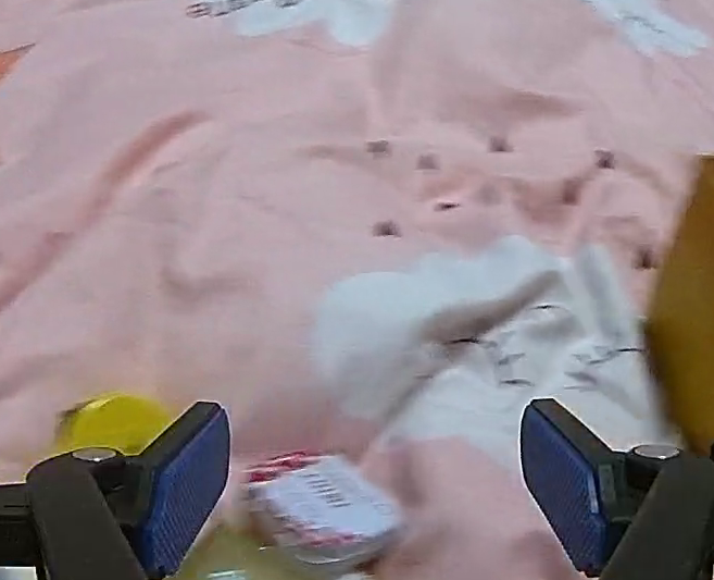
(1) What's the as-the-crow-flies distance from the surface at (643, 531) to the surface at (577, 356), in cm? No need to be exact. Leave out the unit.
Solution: 34
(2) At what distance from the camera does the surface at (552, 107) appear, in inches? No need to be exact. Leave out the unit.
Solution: 22
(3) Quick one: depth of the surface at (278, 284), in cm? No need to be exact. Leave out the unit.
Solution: 37
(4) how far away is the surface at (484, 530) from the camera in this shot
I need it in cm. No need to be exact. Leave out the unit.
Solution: 30
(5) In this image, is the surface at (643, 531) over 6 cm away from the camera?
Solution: Yes
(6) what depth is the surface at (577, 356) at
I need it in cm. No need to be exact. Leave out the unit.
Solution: 41
